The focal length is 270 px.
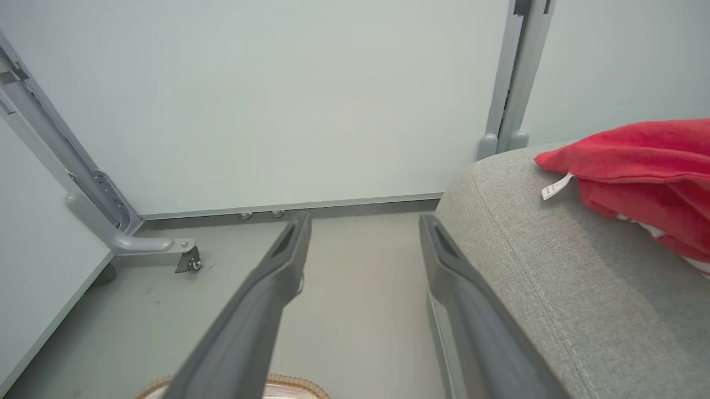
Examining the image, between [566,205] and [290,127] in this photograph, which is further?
[290,127]

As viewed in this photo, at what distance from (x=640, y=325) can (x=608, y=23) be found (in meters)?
0.564

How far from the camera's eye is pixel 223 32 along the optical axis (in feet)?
1.585

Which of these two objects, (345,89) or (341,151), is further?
(341,151)

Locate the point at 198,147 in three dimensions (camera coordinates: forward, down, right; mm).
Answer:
(630, -121, -363)

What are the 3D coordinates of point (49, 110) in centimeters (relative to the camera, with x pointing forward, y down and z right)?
(56.2, -19.6, -66.9)

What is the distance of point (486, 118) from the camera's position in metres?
0.579

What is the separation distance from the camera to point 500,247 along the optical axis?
0.848ft

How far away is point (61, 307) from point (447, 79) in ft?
3.014

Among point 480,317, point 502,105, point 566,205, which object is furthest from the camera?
point 502,105

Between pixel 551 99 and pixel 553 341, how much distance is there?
544 millimetres

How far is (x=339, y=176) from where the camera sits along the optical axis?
2.222 ft

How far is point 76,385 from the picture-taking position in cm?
50.1

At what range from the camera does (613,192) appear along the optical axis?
0.190m

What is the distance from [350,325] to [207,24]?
0.621 m

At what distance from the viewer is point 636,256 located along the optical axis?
194mm

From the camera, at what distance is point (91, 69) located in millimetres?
520

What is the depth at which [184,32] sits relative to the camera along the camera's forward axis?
1.582 feet

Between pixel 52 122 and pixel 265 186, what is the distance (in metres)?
0.482

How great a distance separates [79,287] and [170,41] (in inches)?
22.14

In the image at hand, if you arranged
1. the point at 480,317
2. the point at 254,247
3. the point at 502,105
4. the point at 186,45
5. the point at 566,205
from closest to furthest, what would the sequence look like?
the point at 480,317 < the point at 566,205 < the point at 186,45 < the point at 502,105 < the point at 254,247

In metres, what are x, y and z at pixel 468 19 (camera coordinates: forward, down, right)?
(0.470, -0.316, 0.201)

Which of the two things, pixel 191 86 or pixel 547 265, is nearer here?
pixel 547 265
